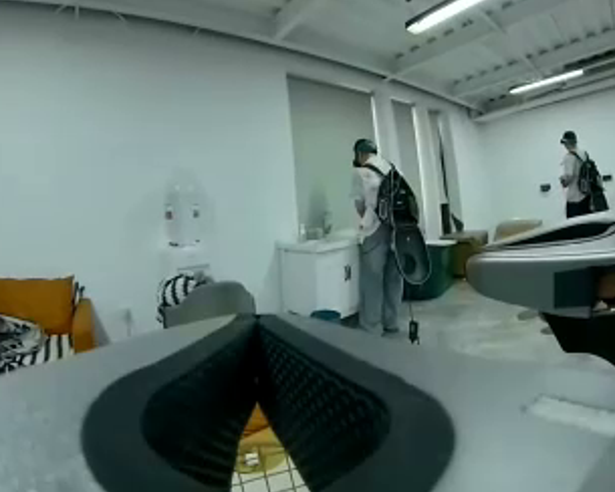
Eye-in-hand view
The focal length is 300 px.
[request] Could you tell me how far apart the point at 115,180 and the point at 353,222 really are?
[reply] 2.42 m or so.
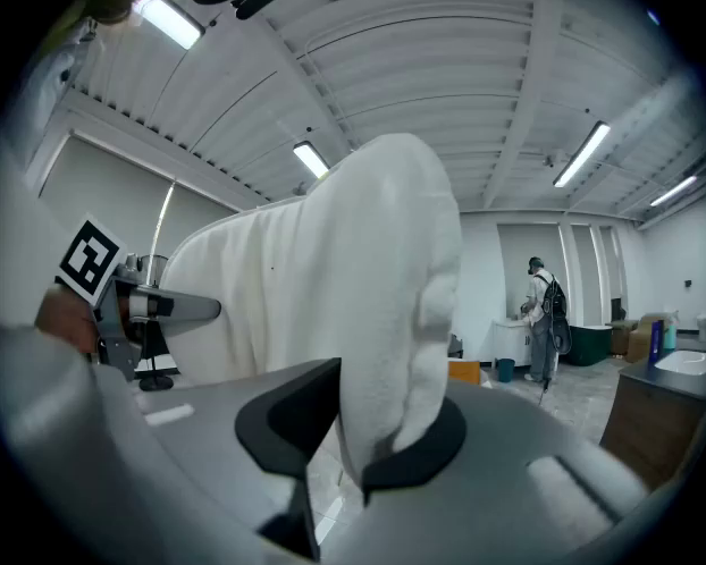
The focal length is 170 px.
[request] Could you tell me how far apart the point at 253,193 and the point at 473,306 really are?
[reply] 4.14 m or so.
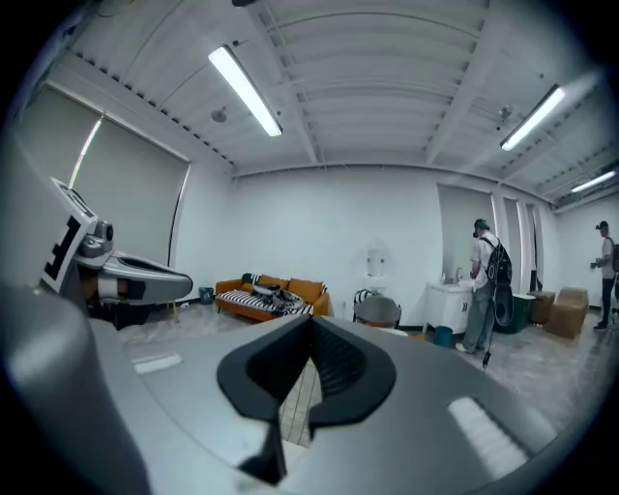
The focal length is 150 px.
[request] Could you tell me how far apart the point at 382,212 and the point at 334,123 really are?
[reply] 1.48 m or so.
